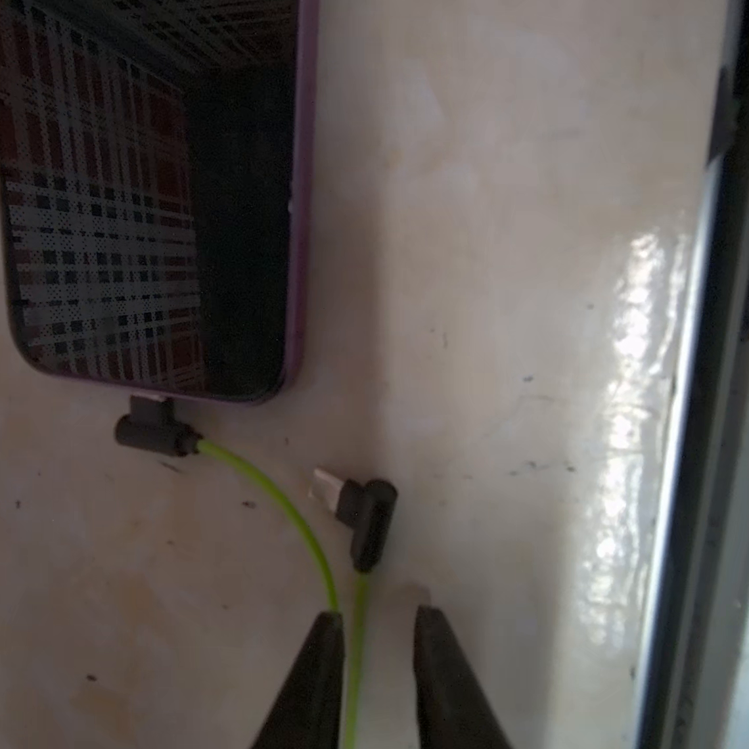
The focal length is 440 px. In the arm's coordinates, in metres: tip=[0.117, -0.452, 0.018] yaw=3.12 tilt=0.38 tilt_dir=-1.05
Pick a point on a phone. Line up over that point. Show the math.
Phone: at (152, 97)
Going straight down, the gripper lands at: (383, 608)
Offset right in the picture ≈ -0.046 m
Offset up in the picture ≈ 0.106 m
Picture right, in the arm's axes = (cos(yaw), sin(yaw)) = (cos(3.12), sin(3.12)) = (-1.000, 0.022)
Picture up, in the arm's axes = (-sin(yaw), cos(yaw)) = (-0.022, -1.000)
Move = offset right × picture right + offset up × picture up = -0.046 × (-1.000, 0.022) + 0.106 × (-0.022, -1.000) = (0.044, -0.107) m
Goal = tip + move = (0.117, -0.452) + (0.044, -0.107) = (0.161, -0.559) m
Length of the move = √(0.044² + (-0.107)²) = 0.116 m
Lined up before the move (within 0.02 m)? 0.116 ≥ 0.02, so no
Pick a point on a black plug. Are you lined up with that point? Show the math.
Black plug: at (152, 431)
Going straight down, the gripper lands at: (383, 608)
Offset right in the picture ≈ -0.054 m
Offset up in the picture ≈ 0.039 m
Picture right, in the arm's axes = (cos(yaw), sin(yaw)) = (cos(3.12), sin(3.12)) = (-1.000, 0.022)
Picture up, in the arm's axes = (-sin(yaw), cos(yaw)) = (-0.022, -1.000)
Move = offset right × picture right + offset up × picture up = -0.054 × (-1.000, 0.022) + 0.039 × (-0.022, -1.000) = (0.053, -0.040) m
Goal = tip + move = (0.117, -0.452) + (0.053, -0.040) = (0.170, -0.492) m
Length of the move = √(0.053² + (-0.040)²) = 0.066 m
Lined up (within 0.02 m)? 0.066 ≥ 0.02, so no
